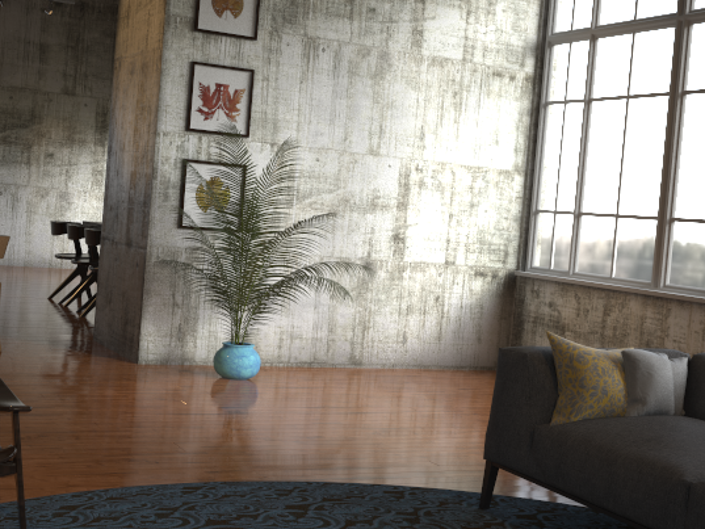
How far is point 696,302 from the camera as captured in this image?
9.10 m

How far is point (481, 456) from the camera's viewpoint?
7047 millimetres

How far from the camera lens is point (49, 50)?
65.9 feet

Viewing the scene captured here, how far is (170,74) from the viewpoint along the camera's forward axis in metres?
9.61

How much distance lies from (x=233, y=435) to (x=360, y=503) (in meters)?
1.61

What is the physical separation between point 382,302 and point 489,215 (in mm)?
1385

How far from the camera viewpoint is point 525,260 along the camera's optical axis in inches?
444

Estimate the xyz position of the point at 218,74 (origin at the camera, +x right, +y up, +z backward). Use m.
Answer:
(-1.12, 1.60, -9.78)

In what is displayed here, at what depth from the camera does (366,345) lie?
1063 centimetres

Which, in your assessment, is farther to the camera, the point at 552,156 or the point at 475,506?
the point at 552,156

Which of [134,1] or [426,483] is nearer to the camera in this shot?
[426,483]

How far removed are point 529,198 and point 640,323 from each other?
2.05 metres

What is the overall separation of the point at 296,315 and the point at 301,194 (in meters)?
1.07

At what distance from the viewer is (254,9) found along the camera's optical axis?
9.87 meters

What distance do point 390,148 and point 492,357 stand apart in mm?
2301

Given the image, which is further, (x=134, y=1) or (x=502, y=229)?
(x=502, y=229)

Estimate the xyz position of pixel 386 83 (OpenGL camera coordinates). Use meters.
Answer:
(0.31, 1.64, -10.51)

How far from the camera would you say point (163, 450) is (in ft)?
21.2

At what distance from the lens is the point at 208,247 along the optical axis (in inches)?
363

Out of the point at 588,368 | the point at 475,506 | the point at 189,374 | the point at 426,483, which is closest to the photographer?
the point at 588,368

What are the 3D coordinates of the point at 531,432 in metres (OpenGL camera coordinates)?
(0.83, -0.78, -5.39)

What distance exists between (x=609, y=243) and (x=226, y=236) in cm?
334

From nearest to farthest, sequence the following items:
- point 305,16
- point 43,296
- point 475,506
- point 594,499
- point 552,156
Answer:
point 594,499
point 475,506
point 305,16
point 552,156
point 43,296
